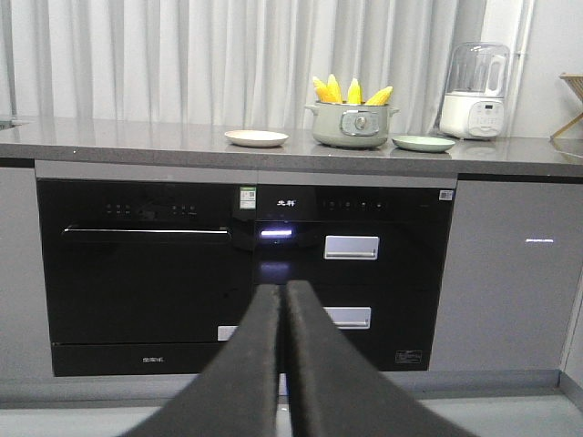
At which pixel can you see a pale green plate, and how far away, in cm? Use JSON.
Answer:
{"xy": [424, 142], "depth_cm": 149.4}

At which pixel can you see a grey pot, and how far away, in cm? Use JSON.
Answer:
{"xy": [352, 126], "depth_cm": 131.4}

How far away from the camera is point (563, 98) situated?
1.92 m

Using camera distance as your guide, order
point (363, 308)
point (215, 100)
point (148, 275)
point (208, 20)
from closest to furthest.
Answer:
point (148, 275) < point (363, 308) < point (208, 20) < point (215, 100)

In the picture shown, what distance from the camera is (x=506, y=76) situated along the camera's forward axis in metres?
1.70

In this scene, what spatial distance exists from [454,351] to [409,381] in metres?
0.17

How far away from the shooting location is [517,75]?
1.86 m

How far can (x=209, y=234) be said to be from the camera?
128.4 cm

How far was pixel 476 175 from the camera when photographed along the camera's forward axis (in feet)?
4.29

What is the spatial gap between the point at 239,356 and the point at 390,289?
1.39 metres

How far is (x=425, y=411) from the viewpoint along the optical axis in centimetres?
6.4

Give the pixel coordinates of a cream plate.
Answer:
(256,137)

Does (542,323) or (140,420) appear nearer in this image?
(140,420)

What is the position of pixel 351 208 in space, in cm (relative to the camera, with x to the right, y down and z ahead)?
(19.5, 3.2, 130.0)

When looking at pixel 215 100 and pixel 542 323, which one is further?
pixel 215 100

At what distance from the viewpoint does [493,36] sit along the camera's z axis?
72.35 inches

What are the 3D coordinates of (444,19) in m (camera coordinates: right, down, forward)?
(0.635, -0.704, 1.790)

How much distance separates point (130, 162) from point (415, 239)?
0.84m

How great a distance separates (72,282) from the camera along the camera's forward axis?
1.25 m

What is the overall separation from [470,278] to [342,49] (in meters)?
0.98
